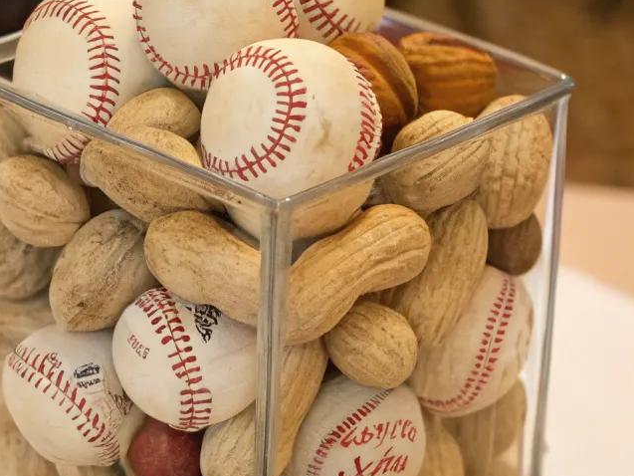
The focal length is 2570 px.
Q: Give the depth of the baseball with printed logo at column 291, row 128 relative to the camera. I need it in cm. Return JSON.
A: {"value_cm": 96.2}
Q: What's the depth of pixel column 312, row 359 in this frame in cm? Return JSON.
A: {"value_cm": 99.6}
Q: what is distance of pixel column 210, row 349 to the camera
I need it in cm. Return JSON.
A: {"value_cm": 98.7}
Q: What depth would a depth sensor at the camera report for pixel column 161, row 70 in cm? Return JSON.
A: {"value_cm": 103.2}
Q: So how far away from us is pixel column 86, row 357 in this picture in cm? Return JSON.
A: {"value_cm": 103.1}
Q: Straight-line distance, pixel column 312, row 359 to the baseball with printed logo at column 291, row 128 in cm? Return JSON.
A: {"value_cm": 9.3}
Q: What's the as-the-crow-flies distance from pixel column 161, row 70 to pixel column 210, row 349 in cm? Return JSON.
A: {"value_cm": 12.2}
